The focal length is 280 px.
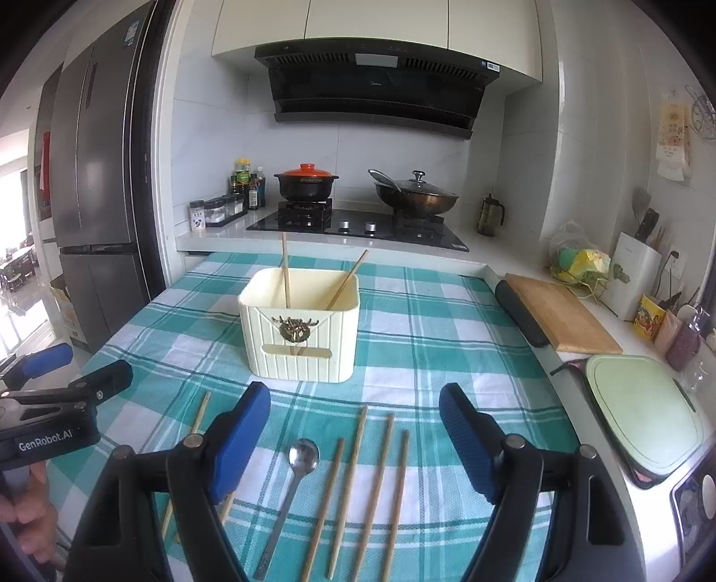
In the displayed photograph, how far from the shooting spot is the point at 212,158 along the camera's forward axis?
911mm

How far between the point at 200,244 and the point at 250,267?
0.849 feet

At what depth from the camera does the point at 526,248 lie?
0.869 metres

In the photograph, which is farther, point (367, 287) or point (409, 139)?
point (409, 139)

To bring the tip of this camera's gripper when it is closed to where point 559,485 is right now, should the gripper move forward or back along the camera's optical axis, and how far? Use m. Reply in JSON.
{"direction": "back", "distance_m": 0.073}

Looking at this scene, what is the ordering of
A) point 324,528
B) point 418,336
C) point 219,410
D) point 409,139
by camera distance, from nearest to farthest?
1. point 324,528
2. point 219,410
3. point 418,336
4. point 409,139

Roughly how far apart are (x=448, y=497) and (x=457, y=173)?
131.1 cm

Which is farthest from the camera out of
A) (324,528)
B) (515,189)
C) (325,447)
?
(515,189)

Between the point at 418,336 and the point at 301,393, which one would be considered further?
the point at 418,336

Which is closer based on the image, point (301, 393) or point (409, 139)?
point (301, 393)

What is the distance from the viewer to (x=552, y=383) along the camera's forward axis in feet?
1.266

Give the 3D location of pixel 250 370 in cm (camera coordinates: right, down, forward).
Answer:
(-16.1, 9.4, 40.2)

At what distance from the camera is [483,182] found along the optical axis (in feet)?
3.756

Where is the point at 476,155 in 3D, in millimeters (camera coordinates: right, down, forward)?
(598, -750, 1083)

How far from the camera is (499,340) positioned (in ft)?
1.716

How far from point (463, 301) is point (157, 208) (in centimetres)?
96.7

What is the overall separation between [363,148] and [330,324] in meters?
1.108

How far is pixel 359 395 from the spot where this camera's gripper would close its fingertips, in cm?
27.1

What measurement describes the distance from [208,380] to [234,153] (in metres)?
1.158

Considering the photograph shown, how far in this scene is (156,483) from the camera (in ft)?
0.188

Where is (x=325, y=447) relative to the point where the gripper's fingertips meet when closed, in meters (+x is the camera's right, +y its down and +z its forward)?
(-0.036, 0.131, 0.177)

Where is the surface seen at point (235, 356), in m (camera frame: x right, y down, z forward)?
(-0.199, 0.078, 0.430)

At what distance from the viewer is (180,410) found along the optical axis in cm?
31.6

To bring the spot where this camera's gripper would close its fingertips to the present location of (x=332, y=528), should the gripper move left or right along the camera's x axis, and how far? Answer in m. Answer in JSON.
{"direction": "left", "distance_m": 0.023}

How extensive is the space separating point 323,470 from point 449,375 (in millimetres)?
258

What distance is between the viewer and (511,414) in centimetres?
35.4

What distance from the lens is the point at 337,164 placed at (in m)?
1.183
